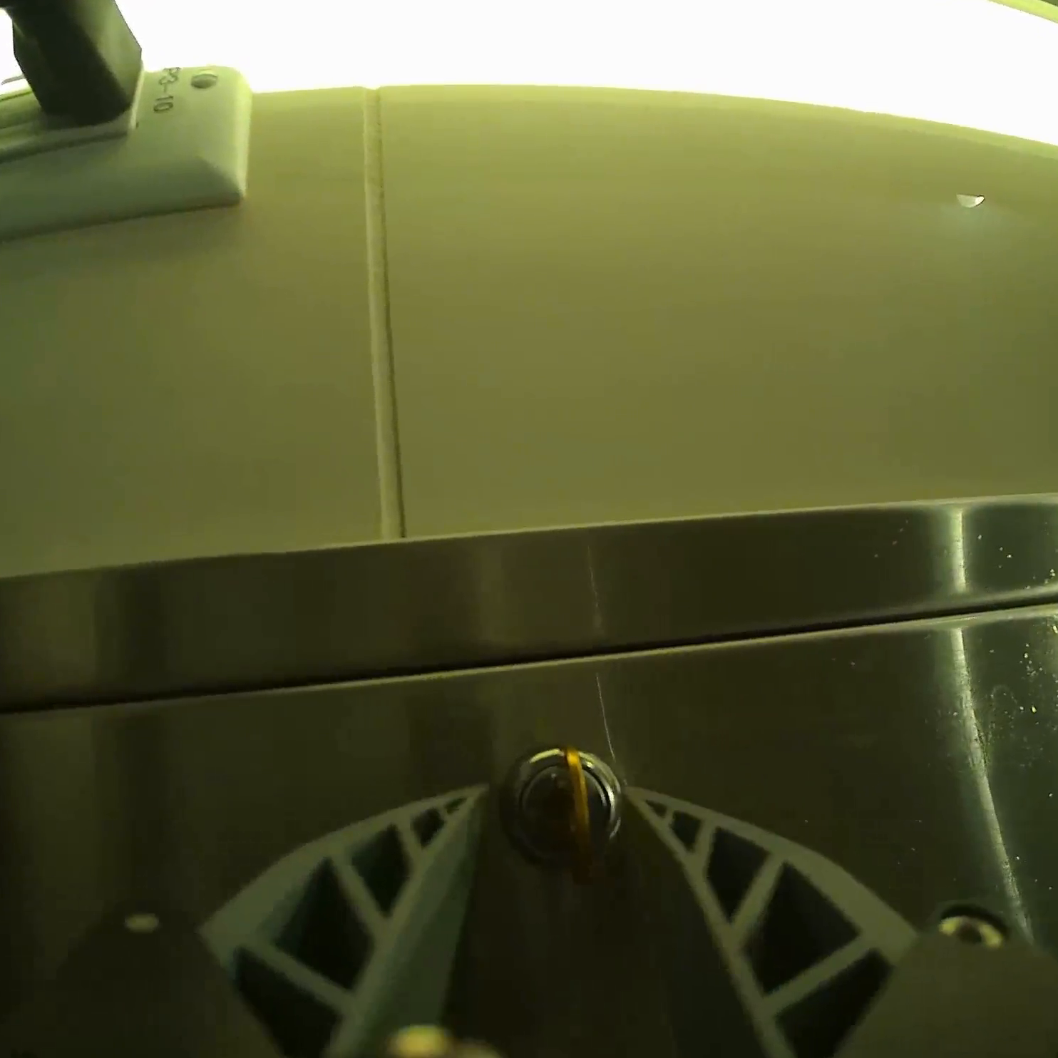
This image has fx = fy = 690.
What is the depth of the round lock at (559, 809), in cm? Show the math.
Real size ≈ 2.1 cm
Edge pixels: (547, 864), (573, 748)
Size in pixels = sqrt((573 - 547)^2 + (864 - 748)^2) = 119 px
Depth = focal length * real size / size in pixels = 690 * 2.1 / 119 = 12.2 cm
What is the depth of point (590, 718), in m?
0.131
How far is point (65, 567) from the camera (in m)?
0.127
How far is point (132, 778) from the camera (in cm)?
11.8
